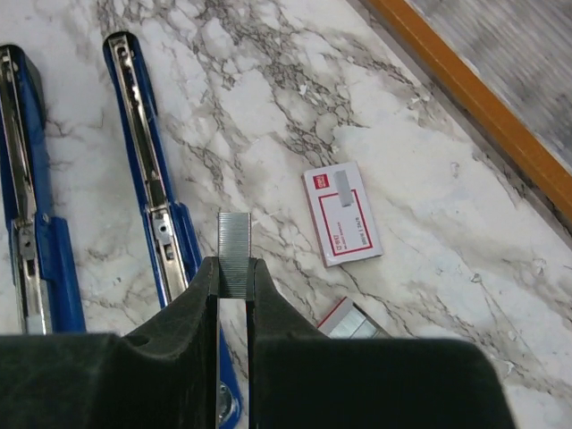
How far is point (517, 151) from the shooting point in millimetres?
277

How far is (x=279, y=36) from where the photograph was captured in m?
0.32

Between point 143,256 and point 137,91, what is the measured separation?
0.12 meters

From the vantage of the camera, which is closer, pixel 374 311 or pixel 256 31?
pixel 374 311

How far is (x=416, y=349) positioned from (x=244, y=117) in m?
0.28

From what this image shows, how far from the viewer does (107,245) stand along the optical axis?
264 mm

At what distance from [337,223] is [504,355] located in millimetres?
136

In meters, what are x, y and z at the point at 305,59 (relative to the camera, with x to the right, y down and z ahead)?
(0.015, -0.124, 0.312)

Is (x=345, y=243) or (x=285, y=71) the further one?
(x=285, y=71)

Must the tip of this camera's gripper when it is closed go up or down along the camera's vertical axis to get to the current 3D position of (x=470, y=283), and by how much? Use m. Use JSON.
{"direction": "down", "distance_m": 0.027}

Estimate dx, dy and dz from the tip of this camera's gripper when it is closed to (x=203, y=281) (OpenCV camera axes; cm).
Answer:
(-0.6, 0.0, -3.6)

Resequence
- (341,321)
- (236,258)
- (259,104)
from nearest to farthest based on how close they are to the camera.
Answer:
(236,258)
(341,321)
(259,104)

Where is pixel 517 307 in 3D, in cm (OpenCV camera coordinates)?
(15.3, 6.2, 26.9)

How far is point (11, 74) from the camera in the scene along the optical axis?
266 millimetres

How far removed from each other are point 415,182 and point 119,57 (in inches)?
9.20

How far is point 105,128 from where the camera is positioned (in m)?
0.29

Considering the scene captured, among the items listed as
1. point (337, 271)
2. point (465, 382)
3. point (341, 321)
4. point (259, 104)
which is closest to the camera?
point (465, 382)

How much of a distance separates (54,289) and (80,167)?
0.09 metres

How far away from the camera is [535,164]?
0.898 feet

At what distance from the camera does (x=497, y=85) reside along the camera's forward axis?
12.31 inches

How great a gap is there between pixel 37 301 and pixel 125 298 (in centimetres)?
5.3

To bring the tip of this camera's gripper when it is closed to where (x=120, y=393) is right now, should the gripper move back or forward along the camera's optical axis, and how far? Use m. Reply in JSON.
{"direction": "back", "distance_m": 0.116}

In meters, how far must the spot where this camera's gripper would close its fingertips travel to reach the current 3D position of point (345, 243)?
0.13

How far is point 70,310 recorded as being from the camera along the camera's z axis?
0.24 metres

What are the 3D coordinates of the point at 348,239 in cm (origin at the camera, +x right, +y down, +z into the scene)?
(4.1, 1.6, 26.4)

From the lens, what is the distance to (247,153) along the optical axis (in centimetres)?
28.8

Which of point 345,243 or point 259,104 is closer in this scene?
point 345,243
